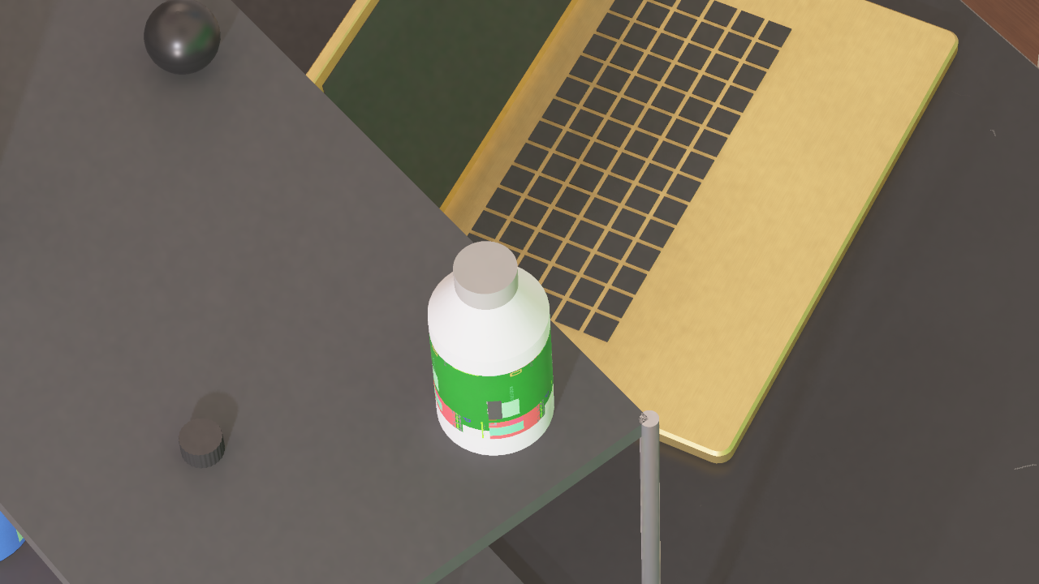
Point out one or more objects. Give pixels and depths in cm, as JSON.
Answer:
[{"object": "ball", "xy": [182, 36], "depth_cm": 192.0}]

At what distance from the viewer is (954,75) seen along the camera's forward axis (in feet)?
7.677

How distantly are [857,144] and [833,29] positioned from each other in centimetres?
9.1

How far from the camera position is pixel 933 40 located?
2.341 meters

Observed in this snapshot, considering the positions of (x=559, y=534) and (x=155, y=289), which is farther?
(x=559, y=534)

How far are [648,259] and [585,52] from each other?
164 millimetres

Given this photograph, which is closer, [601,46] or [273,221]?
[273,221]

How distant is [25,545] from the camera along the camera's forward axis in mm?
2155

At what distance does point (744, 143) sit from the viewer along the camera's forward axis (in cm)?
230.0

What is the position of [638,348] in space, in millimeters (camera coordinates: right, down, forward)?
(71, 34, 2217)

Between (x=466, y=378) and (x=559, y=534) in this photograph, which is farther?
(x=559, y=534)

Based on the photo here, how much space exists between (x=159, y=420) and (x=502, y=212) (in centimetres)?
48.9

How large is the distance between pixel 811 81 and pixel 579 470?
584mm

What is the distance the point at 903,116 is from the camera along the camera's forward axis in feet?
7.573

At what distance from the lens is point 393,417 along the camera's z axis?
1.826m

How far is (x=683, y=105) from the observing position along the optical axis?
2.319 metres

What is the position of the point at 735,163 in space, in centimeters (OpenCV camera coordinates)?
(13.2, -7.9, 229.2)

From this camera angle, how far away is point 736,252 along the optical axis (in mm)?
2254
